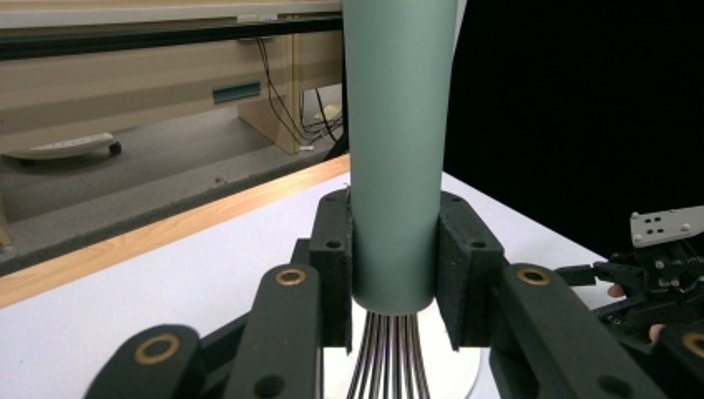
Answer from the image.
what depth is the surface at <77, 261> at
17.5 inches.
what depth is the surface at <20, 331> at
13.6 inches.
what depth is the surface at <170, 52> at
49.6 inches.
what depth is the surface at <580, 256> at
19.3 inches.
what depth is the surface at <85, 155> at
66.8 inches.
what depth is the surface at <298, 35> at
60.2 inches.
